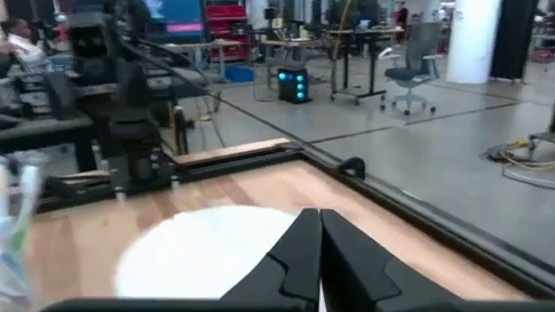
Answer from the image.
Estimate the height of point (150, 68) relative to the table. Approx. 0.269 m
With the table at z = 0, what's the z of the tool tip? Approx. 0.275 m
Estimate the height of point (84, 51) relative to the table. Approx. 0.294 m
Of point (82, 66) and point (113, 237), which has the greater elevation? Point (82, 66)
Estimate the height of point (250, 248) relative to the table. Approx. 0.222 m
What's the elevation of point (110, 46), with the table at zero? Approx. 0.299 m
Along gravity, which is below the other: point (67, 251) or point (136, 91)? Point (67, 251)
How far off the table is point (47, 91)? Approx. 0.252 m
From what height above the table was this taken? Approx. 0.332 m
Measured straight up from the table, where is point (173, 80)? Approx. 0.252 m
